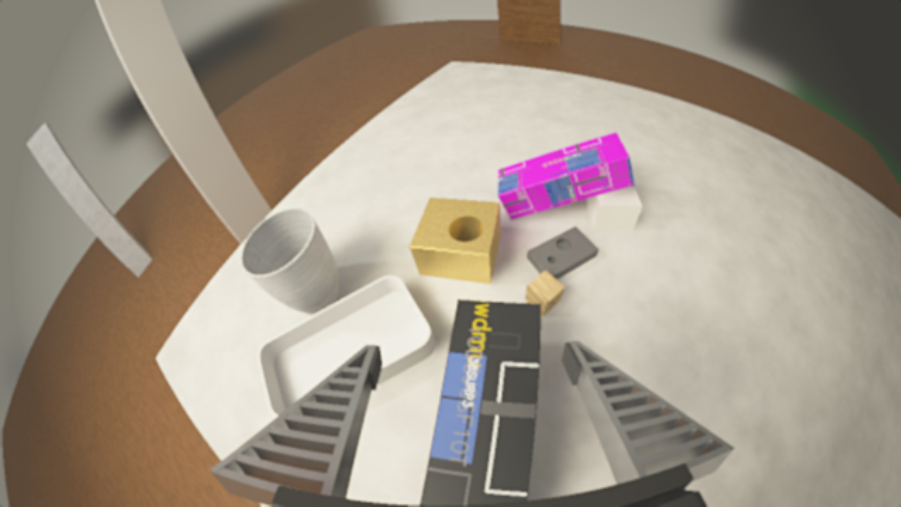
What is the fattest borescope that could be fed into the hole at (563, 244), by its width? 0.8 in
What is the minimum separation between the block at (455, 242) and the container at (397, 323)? 1.1 in
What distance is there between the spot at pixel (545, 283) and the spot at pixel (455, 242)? 4.0 in
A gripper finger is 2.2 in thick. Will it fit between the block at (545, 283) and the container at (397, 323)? Yes
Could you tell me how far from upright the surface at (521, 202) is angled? 0°
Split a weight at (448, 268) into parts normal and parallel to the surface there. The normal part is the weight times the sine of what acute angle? 0°
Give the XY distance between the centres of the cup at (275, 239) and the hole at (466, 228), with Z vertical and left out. 7.8 in
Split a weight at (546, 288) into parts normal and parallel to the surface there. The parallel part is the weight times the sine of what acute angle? 0°
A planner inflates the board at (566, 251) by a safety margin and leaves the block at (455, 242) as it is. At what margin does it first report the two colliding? 1.4 in
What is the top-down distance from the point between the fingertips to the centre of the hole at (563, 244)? 8.4 in
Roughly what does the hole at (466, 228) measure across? 1.5 in
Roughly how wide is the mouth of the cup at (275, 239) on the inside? 3.6 in
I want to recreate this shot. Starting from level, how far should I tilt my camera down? 51°
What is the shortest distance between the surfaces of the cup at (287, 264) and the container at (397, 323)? 0.5 in
